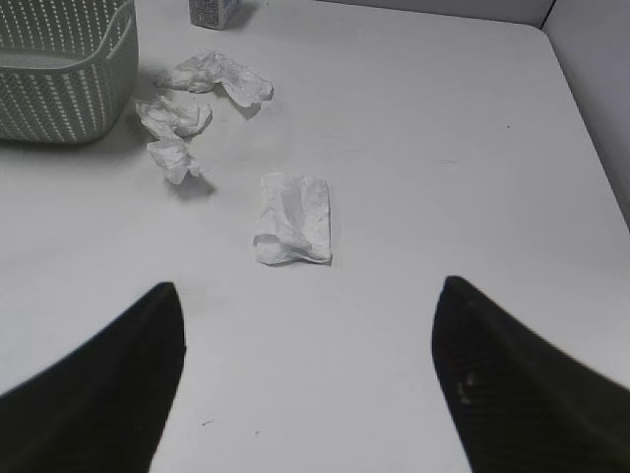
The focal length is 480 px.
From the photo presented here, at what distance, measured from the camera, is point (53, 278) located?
1.128ft

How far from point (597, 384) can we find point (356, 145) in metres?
0.391

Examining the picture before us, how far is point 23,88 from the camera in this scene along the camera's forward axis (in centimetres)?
34.0

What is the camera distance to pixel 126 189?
0.400m

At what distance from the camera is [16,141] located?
425 millimetres

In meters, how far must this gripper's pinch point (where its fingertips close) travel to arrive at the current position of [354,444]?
0.199

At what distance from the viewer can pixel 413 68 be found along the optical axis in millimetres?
541

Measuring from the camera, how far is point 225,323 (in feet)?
1.083

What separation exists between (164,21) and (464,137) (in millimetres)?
366

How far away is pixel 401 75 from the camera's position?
53.1 cm

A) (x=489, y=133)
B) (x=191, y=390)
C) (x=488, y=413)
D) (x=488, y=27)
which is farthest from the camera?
(x=488, y=27)

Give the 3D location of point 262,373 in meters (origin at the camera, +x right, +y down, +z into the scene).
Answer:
(-0.035, 0.099, 0.310)

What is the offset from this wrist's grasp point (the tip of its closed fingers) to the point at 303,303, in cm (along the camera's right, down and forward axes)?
(-0.8, 3.5, 22.3)

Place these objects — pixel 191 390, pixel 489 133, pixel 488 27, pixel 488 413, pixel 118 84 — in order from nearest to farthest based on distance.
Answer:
1. pixel 488 413
2. pixel 191 390
3. pixel 118 84
4. pixel 489 133
5. pixel 488 27

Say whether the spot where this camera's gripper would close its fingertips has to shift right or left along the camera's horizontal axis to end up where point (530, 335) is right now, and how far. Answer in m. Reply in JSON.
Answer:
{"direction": "right", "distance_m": 0.041}

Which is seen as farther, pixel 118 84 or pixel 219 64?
pixel 219 64

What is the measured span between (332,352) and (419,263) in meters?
0.101

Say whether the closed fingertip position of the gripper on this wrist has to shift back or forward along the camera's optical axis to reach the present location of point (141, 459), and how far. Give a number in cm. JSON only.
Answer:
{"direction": "back", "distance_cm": 2.7}

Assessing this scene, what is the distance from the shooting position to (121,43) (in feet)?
1.200

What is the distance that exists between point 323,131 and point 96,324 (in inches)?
10.14

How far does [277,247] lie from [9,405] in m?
0.300

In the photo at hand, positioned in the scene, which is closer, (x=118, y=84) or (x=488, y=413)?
(x=488, y=413)

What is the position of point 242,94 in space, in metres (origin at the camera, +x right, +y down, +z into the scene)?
(-0.074, -0.124, 0.481)

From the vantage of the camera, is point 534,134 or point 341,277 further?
point 534,134

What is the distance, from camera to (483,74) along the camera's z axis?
0.542 metres

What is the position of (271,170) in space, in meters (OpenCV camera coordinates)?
(-0.040, -0.042, 0.425)

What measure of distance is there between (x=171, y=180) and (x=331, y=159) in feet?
0.472
